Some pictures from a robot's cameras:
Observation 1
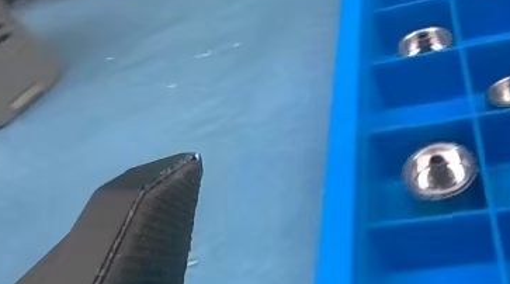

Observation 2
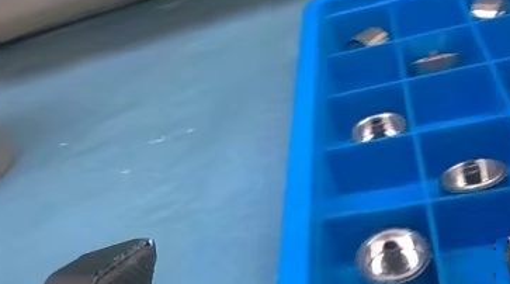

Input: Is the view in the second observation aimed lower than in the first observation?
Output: No.
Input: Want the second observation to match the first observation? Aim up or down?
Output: Down.
